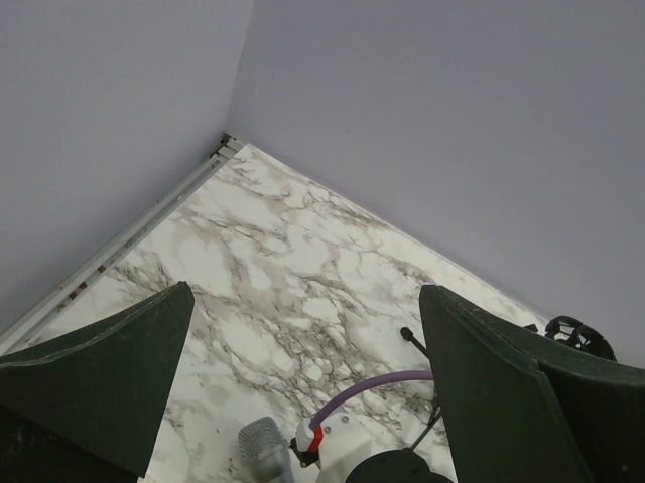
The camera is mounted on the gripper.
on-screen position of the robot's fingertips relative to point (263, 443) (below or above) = above
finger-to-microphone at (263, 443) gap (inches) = 12.2
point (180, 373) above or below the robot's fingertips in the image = below
